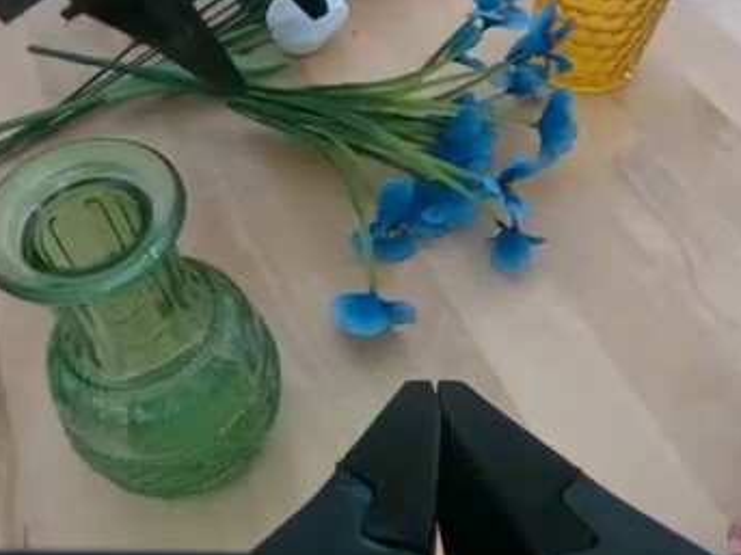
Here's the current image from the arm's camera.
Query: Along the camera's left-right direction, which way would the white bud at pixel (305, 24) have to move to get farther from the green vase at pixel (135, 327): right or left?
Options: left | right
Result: right
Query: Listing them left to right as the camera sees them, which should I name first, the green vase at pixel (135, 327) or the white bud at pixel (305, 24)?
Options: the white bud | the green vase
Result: the green vase
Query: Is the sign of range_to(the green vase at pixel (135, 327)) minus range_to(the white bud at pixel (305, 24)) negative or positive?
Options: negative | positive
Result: negative
